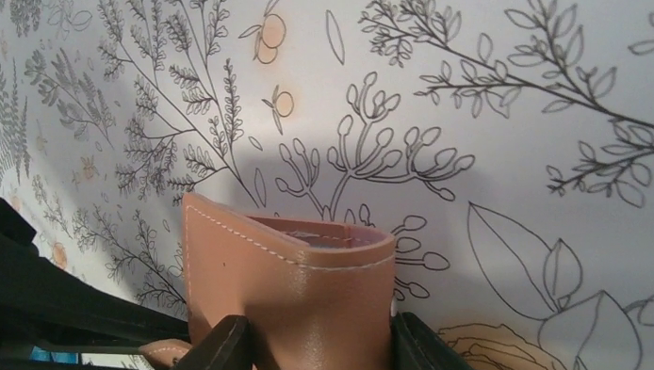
1. Depth estimate for the card holder @ 311,281, please. Answer in a sentence.
The camera is separated from the card holder @ 311,281 by 0.073 m.
2. Depth estimate for the surface at 177,194, please. Answer in a sentence.
The camera is separated from the surface at 177,194 by 0.148 m.
3. Depth estimate for the surface at 207,301, please. Answer in a sentence.
The camera is separated from the surface at 207,301 by 0.109 m.
4. Depth estimate for the surface at 118,172, please. Answer in a sentence.
The camera is separated from the surface at 118,172 by 0.173 m.
5. Depth estimate for the surface at 251,64, please. Answer in a sentence.
The camera is separated from the surface at 251,64 by 0.118 m.
6. Depth estimate for the surface at 433,264, please. Answer in a sentence.
The camera is separated from the surface at 433,264 by 0.090 m.
